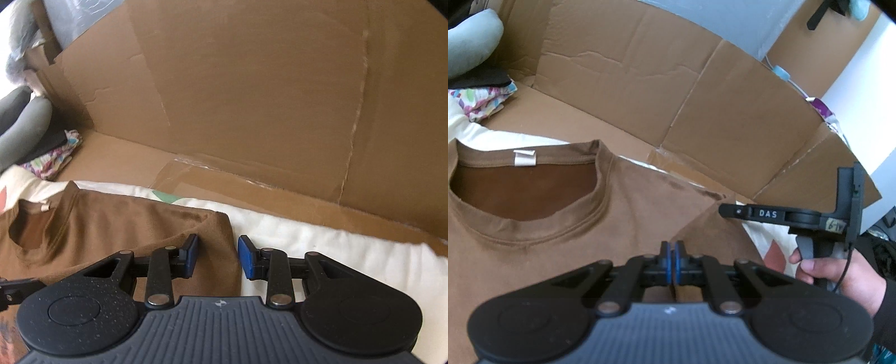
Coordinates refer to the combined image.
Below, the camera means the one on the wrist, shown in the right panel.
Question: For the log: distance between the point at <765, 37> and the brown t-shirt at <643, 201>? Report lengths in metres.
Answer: The point at <765, 37> and the brown t-shirt at <643, 201> sit about 0.343 metres from each other.

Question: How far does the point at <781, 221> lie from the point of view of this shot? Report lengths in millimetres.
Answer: The estimated depth of the point at <781, 221> from the camera is 191 millimetres.

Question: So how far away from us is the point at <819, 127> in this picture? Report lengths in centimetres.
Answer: The distance between the lens and the point at <819, 127> is 26.1 centimetres.

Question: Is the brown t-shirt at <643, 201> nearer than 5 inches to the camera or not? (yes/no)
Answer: No.

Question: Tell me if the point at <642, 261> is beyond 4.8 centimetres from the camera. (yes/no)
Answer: Yes.

